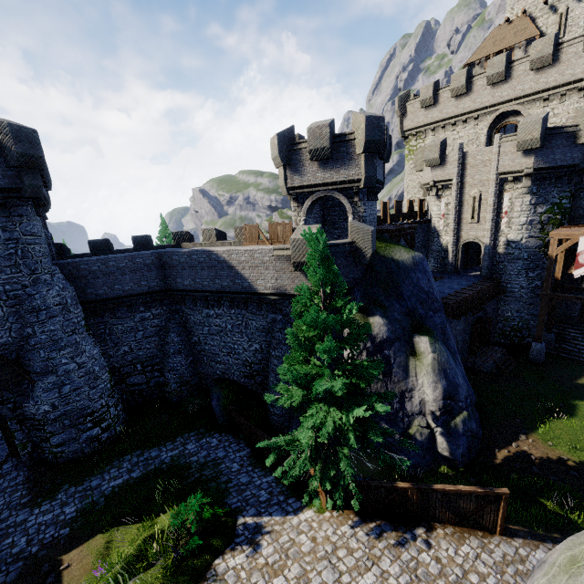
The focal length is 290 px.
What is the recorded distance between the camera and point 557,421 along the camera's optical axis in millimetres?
16547

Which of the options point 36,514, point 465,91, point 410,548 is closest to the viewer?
point 410,548

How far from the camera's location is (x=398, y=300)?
1653cm

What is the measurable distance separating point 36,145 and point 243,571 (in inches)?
772

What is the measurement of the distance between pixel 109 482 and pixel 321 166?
20539mm

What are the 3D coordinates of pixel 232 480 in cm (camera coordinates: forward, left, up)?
(1327, 272, -856)

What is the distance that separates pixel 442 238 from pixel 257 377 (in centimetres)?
2141

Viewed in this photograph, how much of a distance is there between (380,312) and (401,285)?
2611mm

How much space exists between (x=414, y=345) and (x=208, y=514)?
474 inches

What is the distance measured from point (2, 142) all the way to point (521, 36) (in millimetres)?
45546

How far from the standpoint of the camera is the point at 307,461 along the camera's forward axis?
10.1 m

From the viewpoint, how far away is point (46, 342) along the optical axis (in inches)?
607

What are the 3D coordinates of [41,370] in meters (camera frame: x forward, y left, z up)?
(15.37, 13.18, -4.11)

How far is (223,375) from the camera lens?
20625 millimetres

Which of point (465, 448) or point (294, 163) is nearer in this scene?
point (465, 448)

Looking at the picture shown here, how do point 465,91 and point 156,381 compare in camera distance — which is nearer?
point 156,381

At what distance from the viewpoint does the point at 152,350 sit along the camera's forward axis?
2072 centimetres

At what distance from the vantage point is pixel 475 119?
87.7 feet

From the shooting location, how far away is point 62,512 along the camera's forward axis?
519 inches

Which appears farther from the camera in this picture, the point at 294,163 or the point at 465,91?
the point at 465,91

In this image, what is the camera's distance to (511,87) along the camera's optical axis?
79.1 feet

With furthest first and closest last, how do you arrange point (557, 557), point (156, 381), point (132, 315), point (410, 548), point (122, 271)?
point (156, 381) > point (132, 315) > point (122, 271) > point (410, 548) > point (557, 557)

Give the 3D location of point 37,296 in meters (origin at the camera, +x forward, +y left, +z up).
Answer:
(15.10, 13.14, -0.21)
